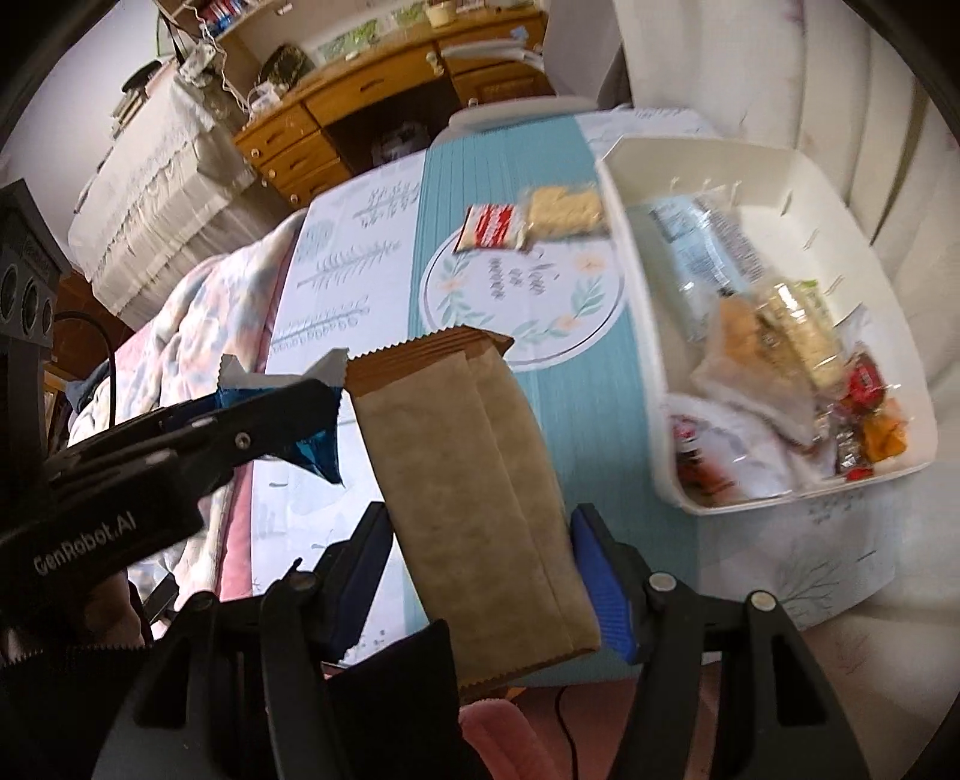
**Which of the brown paper snack packet located at 474,492 and the white bin located at 636,264 is at the greater distance from the camera? Tell me briefly.**
The white bin, by depth.

**Measure the width of the brown paper snack packet located at 474,492 from the image. Tell me briefly.**
Best guess: 5.2 centimeters.

**Quick check: how far is the white bin located at 636,264 from the brown paper snack packet located at 474,492? Tell me briefly.**
Best guess: 17.5 centimeters.

